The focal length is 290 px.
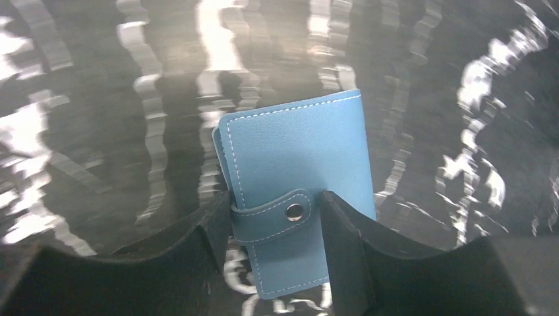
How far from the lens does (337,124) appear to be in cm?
14.6

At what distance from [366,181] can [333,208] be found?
5.1 cm

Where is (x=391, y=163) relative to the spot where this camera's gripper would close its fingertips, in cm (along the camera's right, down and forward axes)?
(7.0, -1.7, 2.5)

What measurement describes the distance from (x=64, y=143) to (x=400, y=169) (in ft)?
0.60

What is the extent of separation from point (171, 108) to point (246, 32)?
0.175 ft

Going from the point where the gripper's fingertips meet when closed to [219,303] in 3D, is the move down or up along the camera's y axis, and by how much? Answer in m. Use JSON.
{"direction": "down", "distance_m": 0.069}

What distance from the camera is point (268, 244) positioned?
152 millimetres

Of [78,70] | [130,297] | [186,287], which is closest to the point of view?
[130,297]

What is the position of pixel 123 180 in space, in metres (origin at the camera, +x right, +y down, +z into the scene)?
(-0.080, 0.010, 0.146)

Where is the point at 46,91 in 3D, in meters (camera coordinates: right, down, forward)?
(-0.107, -0.032, 0.130)

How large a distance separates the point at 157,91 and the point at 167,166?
3.8 cm

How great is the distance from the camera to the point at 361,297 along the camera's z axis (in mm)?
77

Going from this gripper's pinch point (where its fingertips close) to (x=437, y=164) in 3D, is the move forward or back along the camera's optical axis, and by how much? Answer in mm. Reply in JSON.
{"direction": "forward", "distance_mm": 32}

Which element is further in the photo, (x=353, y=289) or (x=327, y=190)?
(x=327, y=190)

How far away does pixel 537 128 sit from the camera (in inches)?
7.45

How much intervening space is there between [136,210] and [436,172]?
18.1cm

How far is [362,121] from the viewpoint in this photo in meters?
0.15

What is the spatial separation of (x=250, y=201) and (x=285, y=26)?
0.293ft

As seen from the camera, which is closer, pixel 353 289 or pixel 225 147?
pixel 353 289

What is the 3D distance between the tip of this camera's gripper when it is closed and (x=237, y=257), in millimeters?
49

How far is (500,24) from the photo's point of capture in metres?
0.17

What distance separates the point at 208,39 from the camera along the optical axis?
13.8cm

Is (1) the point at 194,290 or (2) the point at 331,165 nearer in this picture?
(1) the point at 194,290

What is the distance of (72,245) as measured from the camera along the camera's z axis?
5.87 inches

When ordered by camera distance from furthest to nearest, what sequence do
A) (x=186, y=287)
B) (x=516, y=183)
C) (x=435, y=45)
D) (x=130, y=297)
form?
1. (x=516, y=183)
2. (x=435, y=45)
3. (x=186, y=287)
4. (x=130, y=297)

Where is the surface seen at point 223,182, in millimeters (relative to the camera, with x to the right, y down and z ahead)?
(-31, 12, 156)

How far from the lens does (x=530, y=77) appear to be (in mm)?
178
